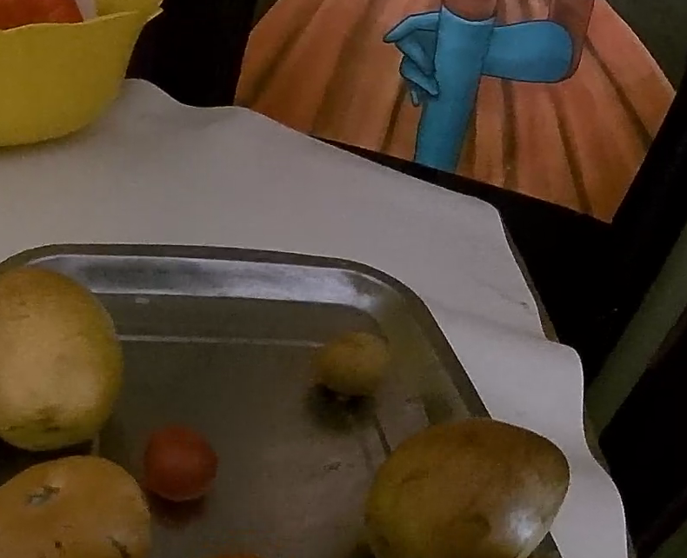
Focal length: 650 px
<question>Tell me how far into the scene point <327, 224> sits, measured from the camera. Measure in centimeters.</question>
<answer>About 41 centimeters from the camera.</answer>
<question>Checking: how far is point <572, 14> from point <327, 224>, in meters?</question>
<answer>Estimated: 0.58 meters.</answer>
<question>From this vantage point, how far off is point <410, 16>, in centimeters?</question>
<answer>75 centimeters or so.</answer>
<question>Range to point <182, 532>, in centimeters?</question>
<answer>The depth is 19 centimeters.</answer>
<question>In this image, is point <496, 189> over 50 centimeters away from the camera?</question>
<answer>yes</answer>
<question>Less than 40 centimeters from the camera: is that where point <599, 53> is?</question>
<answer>no</answer>
